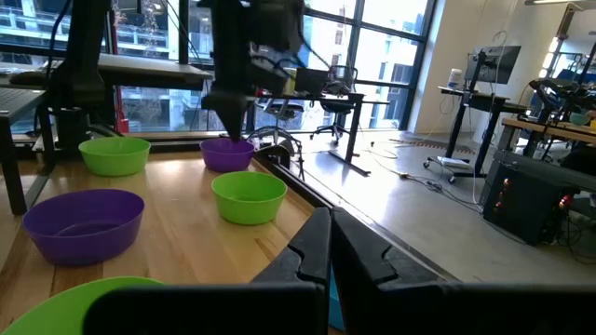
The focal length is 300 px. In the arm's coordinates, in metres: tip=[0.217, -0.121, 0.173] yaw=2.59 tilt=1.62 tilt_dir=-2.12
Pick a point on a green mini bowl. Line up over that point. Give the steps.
Green mini bowl: pixel (57, 316)
Where the gripper would land: below the picture
Gap right in the picture ≈ -0.183 m
Gap up in the picture ≈ 0.084 m
Picture right, in the arm's axes = (cos(yaw), sin(yaw)) = (cos(2.59), sin(2.59)) = (-0.852, 0.524)
Picture up, in the arm's axes = (-sin(yaw), cos(yaw)) = (-0.524, -0.852)
Move = gap right · picture right + gap up · picture up = -0.183 · (-0.852, 0.524) + 0.084 · (-0.524, -0.852) = (0.112, -0.167) m
Target = tip + move = (0.217, -0.121) + (0.112, -0.167) = (0.329, -0.288) m
Length of the move = √(0.112² + (-0.167)²) = 0.201 m
Lined up to begin with (within 0.02 m)? 0.201 ≥ 0.02, so no
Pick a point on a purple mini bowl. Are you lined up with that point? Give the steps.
Purple mini bowl: pixel (81, 226)
Where the gripper would land: below the picture
Gap right in the picture ≈ -0.281 m
Gap up in the picture ≈ 0.247 m
Picture right, in the arm's axes = (cos(yaw), sin(yaw)) = (cos(2.59), sin(2.59)) = (-0.852, 0.524)
Picture up, in the arm's axes = (-sin(yaw), cos(yaw)) = (-0.524, -0.852)
Move = gap right · picture right + gap up · picture up = -0.281 · (-0.852, 0.524) + 0.247 · (-0.524, -0.852) = (0.110, -0.358) m
Target = tip + move = (0.217, -0.121) + (0.110, -0.358) = (0.327, -0.479) m
Length of the move = √(0.110² + (-0.358)²) = 0.375 m
Lined up (within 0.02 m)? 0.375 ≥ 0.02, so no
